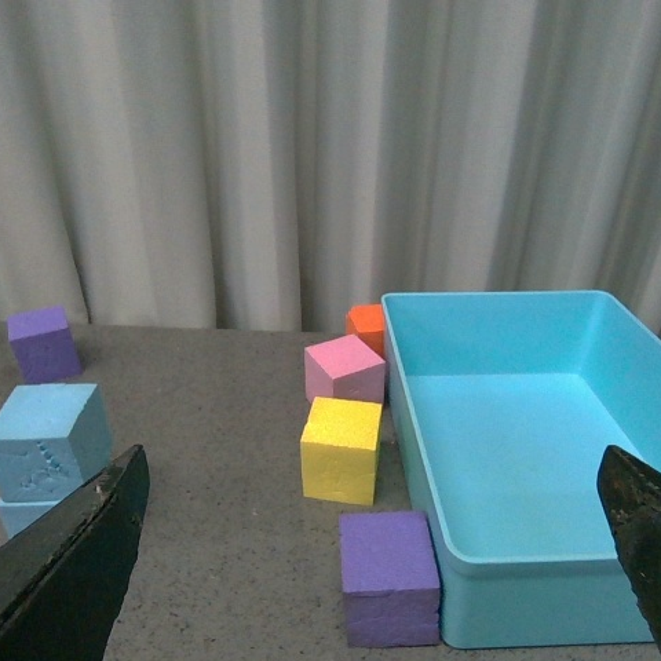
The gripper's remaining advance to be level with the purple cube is 13.9 centimetres.
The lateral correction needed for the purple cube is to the right.
